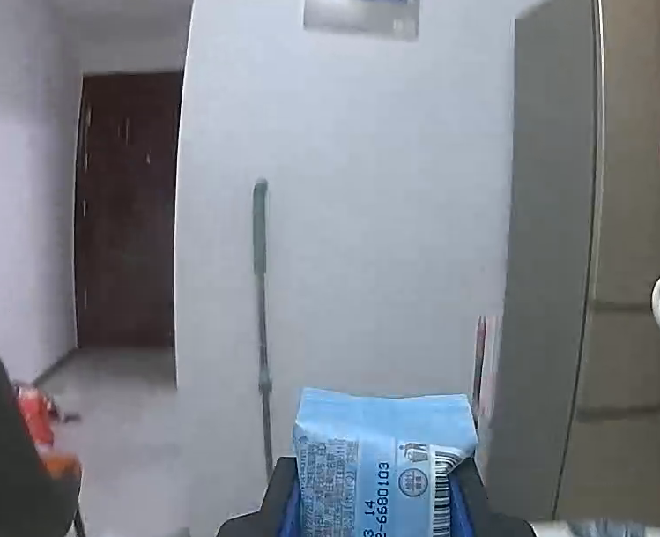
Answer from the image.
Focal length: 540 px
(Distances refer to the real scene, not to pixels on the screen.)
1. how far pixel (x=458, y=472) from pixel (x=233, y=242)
1.4 meters
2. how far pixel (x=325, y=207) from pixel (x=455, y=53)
0.6 meters
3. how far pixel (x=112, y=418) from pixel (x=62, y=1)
2.6 meters
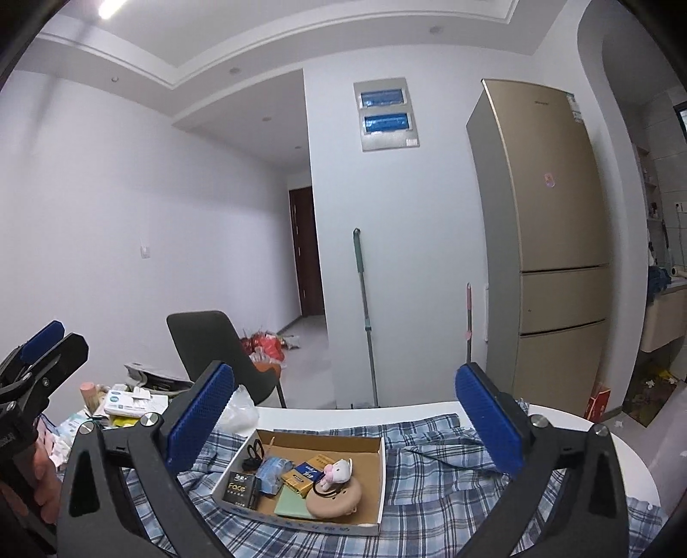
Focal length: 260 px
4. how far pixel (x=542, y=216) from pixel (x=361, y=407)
1.5 meters
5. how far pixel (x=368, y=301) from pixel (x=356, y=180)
0.7 meters
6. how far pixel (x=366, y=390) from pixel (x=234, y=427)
1.2 meters
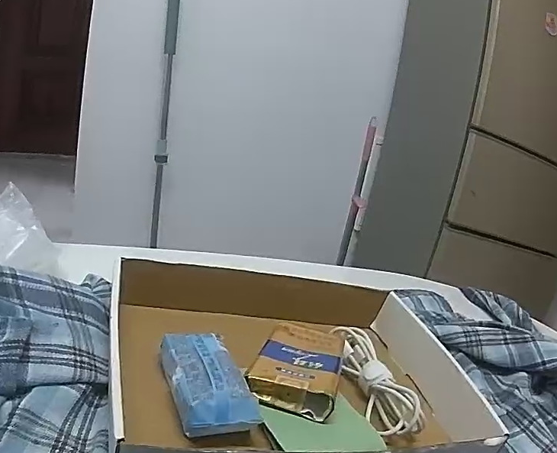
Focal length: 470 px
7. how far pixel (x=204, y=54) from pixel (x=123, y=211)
0.5 meters
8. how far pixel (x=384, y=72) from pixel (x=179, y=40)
0.6 meters
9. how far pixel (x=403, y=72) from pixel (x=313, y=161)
0.4 meters
